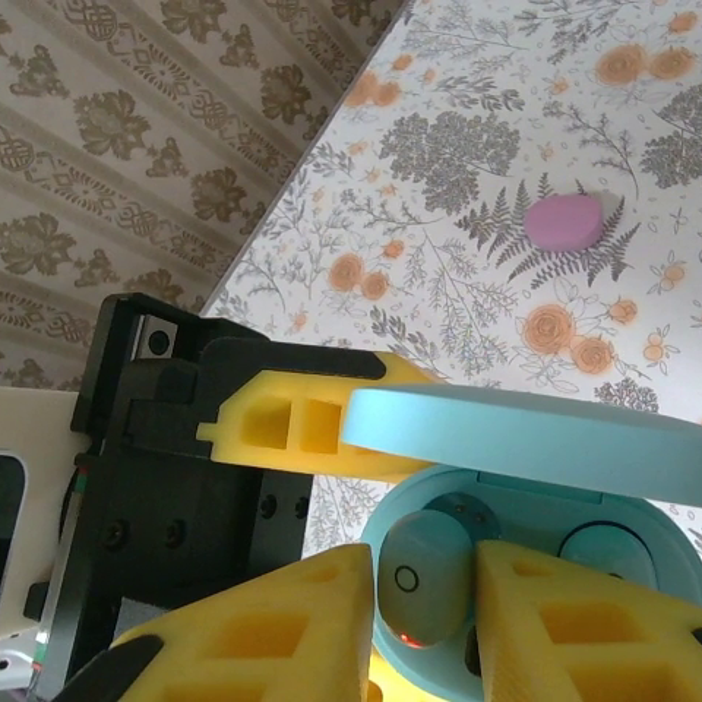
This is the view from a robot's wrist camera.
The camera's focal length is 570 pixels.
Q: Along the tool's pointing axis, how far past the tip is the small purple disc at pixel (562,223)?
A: Approximately 14.6 inches.
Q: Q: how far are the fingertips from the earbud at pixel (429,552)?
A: Approximately 0.3 inches.
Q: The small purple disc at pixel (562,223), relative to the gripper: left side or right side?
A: Right.
